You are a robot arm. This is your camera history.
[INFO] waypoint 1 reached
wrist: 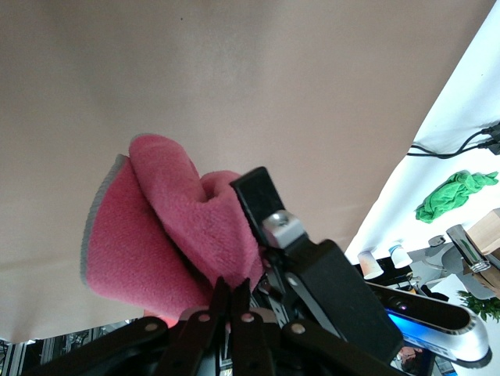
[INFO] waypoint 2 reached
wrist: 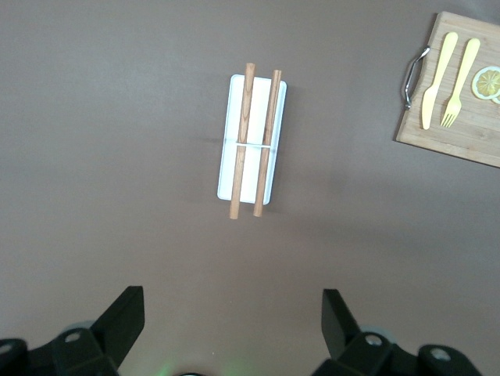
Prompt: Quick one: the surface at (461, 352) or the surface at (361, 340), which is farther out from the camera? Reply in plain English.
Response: In terms of distance to the camera, between the surface at (361, 340) and the surface at (461, 352) the larger belongs to the surface at (461, 352).

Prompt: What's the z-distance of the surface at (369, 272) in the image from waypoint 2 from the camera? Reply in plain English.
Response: The camera is separated from the surface at (369, 272) in the image from waypoint 2 by 65.3 cm.

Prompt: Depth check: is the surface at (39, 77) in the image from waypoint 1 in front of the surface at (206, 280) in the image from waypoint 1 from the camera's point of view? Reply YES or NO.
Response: NO

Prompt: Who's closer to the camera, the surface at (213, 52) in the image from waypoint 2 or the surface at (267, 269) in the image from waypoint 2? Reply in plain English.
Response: Between the surface at (213, 52) in the image from waypoint 2 and the surface at (267, 269) in the image from waypoint 2, the one more in the foreground is the surface at (213, 52) in the image from waypoint 2.

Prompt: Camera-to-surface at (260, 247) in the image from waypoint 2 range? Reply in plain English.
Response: The estimated depth of the surface at (260, 247) in the image from waypoint 2 from the camera is 63.9 cm.

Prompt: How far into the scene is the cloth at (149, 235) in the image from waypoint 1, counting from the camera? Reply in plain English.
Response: The depth at the cloth at (149, 235) in the image from waypoint 1 is 16.6 cm.

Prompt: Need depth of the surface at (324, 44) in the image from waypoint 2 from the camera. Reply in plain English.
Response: From the lens, the surface at (324, 44) in the image from waypoint 2 is about 56.2 cm away.

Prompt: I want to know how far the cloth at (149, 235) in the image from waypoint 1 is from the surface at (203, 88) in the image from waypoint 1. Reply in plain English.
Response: The distance of the cloth at (149, 235) in the image from waypoint 1 from the surface at (203, 88) in the image from waypoint 1 is about 30.4 cm.

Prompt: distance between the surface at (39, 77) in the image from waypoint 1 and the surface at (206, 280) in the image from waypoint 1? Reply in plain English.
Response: The segment joining the surface at (39, 77) in the image from waypoint 1 and the surface at (206, 280) in the image from waypoint 1 has a length of 34.2 cm.

